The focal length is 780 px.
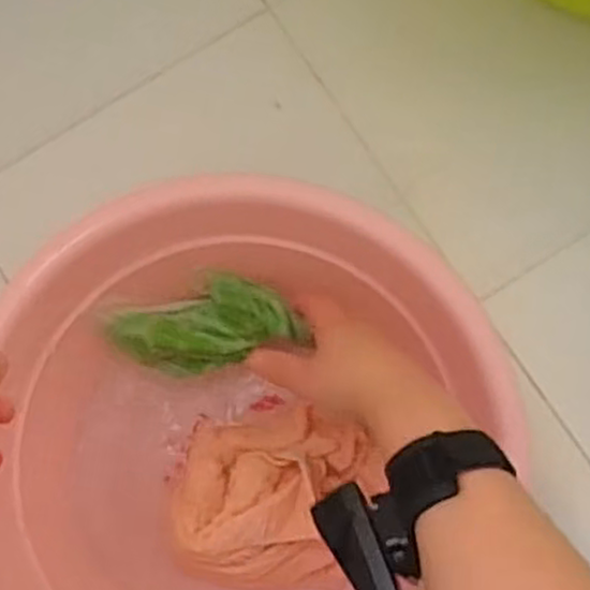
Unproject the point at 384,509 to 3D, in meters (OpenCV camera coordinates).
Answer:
(0.045, 0.108, 0.392)

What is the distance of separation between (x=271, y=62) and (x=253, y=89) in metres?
0.03

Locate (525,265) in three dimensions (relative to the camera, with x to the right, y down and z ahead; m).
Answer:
(0.184, -0.023, 0.632)

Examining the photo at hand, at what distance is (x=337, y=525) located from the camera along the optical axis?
396 mm

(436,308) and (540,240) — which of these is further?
(540,240)

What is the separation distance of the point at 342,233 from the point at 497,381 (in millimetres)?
135

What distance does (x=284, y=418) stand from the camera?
0.58 m

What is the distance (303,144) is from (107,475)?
30.6 cm

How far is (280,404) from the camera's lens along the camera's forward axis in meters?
0.59

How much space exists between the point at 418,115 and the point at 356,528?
373 millimetres

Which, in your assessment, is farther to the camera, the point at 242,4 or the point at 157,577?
the point at 242,4

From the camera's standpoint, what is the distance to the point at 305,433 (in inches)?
22.17

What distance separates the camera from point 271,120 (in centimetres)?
65.0

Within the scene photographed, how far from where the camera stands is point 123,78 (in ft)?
2.15

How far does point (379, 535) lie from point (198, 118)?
396 mm

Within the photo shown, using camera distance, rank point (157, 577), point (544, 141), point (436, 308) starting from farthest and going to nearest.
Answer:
point (544, 141), point (157, 577), point (436, 308)

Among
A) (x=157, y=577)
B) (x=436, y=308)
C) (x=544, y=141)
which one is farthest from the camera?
(x=544, y=141)

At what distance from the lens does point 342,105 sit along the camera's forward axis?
649mm

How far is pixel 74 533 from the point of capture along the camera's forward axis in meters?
0.58

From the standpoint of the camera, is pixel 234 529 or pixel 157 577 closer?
pixel 234 529

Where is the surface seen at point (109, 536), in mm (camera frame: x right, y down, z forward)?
(-140, 183, 580)

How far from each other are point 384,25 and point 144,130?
214 mm

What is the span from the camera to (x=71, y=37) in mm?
654
